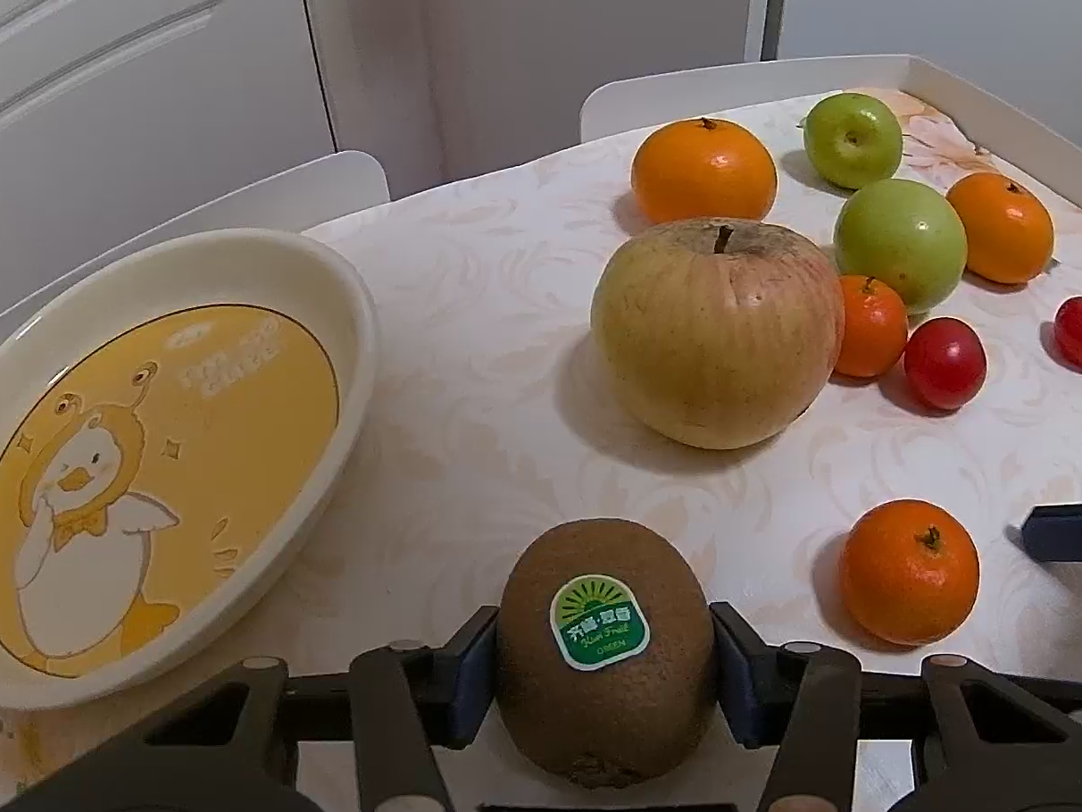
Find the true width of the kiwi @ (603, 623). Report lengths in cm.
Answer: 4.3
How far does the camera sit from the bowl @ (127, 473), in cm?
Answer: 18.3
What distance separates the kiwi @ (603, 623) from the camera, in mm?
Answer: 126
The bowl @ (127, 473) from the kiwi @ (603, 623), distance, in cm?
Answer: 17.4
